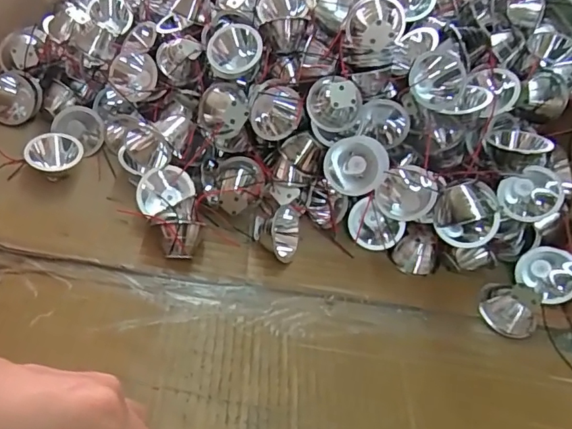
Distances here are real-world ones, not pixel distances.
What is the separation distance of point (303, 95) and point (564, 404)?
0.272m

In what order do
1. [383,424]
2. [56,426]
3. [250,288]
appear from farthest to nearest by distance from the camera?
1. [250,288]
2. [383,424]
3. [56,426]

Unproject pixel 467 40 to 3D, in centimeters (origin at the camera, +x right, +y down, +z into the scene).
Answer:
(13.5, -13.3, 38.0)

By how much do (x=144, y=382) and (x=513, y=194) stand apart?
310 millimetres

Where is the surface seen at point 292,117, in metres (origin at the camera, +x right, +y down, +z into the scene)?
(0.003, -0.075, 0.371)

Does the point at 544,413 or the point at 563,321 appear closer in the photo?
the point at 544,413

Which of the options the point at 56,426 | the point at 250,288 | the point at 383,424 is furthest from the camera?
the point at 250,288

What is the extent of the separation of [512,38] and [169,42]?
275 millimetres

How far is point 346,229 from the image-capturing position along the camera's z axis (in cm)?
40.6

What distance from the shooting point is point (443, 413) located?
1.099 feet

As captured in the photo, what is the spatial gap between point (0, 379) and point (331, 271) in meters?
0.242

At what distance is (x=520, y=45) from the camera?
0.397 meters

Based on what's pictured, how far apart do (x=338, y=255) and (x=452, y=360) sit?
10.7 cm

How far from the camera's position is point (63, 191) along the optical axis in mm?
371

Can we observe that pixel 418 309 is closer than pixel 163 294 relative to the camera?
No

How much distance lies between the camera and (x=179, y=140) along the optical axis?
0.372m

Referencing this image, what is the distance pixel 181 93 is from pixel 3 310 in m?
0.217

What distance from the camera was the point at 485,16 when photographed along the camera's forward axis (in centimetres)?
41.5

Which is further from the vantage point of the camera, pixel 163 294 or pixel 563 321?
pixel 563 321

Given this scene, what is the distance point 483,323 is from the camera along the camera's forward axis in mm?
384

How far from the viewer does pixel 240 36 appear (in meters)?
0.370

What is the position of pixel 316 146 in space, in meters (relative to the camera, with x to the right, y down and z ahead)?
(0.022, -0.054, 0.385)

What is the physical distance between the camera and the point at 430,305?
38.4cm
